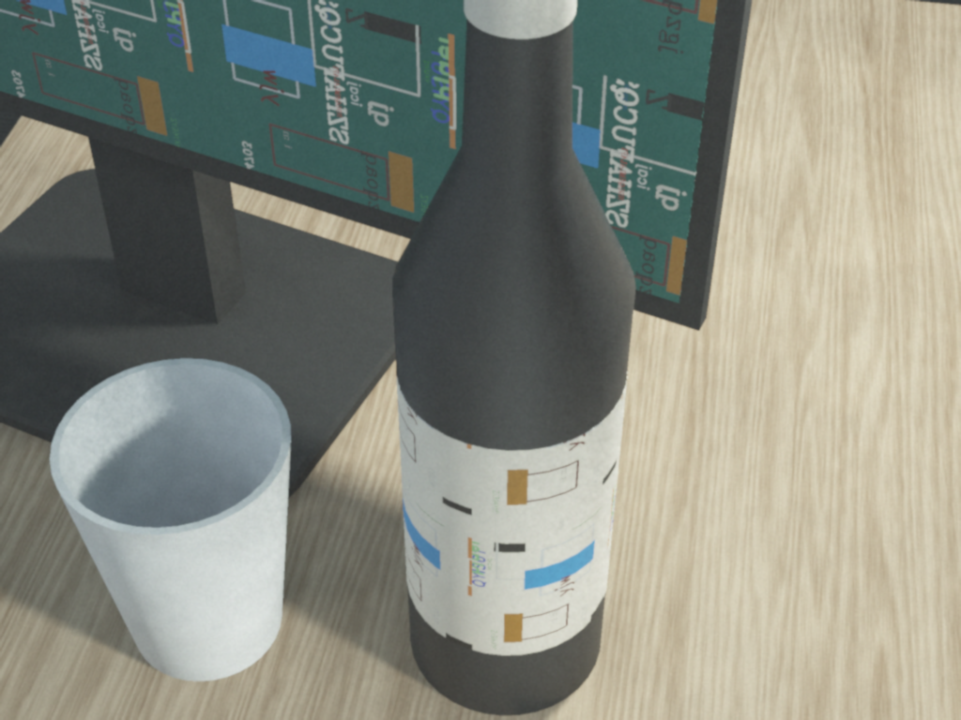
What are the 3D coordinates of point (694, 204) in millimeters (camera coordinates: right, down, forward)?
(75, -54, 532)

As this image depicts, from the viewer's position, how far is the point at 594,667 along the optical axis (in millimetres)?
593

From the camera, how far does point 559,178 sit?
0.432m

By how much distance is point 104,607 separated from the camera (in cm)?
61.3

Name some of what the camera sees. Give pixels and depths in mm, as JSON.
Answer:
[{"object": "cup", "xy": [179, 474], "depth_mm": 595}]

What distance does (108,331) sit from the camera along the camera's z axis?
2.345 feet

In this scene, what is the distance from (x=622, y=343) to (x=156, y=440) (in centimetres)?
20.5

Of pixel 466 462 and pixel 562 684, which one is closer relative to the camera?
pixel 466 462

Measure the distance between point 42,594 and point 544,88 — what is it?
33.2 cm

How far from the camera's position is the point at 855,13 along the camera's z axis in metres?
0.933

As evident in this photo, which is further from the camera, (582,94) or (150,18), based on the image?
(150,18)

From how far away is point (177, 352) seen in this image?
70.4cm

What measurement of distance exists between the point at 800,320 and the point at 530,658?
0.858 ft

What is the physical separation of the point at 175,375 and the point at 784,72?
1.530 feet

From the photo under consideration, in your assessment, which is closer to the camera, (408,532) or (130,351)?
(408,532)

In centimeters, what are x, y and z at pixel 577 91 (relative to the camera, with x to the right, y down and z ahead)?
(3.3, -9.2, 52.2)

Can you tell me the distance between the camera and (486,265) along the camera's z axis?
1.436 feet

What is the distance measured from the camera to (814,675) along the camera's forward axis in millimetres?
591
